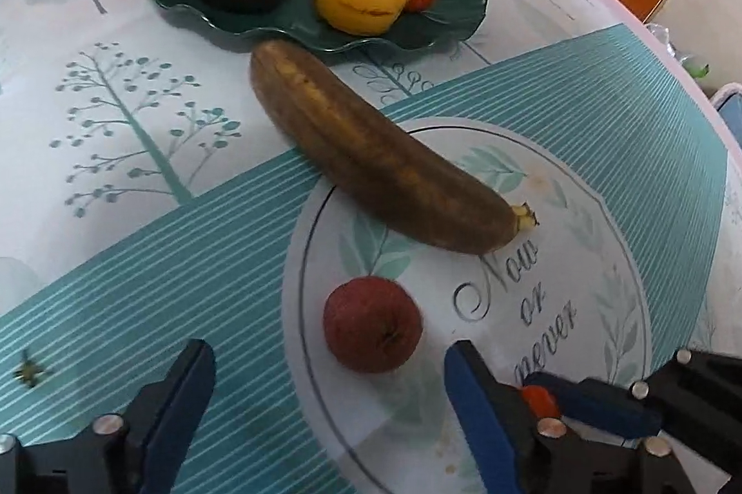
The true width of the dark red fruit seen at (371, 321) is 32 millimeters.
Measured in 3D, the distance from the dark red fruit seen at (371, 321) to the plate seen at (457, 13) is 218 millimeters.
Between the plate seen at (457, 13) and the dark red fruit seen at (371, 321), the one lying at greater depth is the plate.
